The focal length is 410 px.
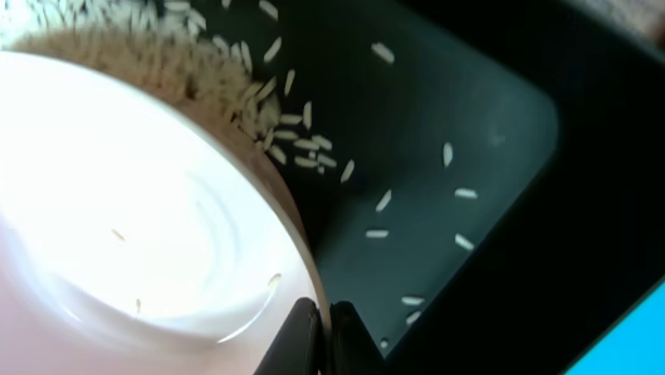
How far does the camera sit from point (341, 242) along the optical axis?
0.403 ft

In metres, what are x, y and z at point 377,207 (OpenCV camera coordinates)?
(0.013, 0.006, 0.118)

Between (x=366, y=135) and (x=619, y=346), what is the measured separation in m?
0.105

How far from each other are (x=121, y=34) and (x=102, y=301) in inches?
3.50

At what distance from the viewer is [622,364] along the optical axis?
13.3 cm

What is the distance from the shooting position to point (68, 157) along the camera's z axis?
0.121m

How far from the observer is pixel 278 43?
106mm

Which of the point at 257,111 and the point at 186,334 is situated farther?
the point at 186,334

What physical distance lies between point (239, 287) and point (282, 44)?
78 mm

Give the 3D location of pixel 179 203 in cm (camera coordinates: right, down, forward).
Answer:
(-4.8, 0.5, 12.7)

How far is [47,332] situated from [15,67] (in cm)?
8.5

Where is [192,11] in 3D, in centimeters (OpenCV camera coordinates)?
(-3.7, -4.6, 10.5)

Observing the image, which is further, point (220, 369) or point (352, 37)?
point (220, 369)

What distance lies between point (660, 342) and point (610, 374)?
0.018m

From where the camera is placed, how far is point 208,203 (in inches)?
4.97

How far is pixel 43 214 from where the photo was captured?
5.09 inches

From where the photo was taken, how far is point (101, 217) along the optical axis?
0.129 meters

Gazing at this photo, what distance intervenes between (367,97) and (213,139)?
4.4 centimetres

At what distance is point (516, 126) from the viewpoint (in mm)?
107

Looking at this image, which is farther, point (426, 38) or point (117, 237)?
point (117, 237)

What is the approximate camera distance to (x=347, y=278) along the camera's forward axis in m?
0.127
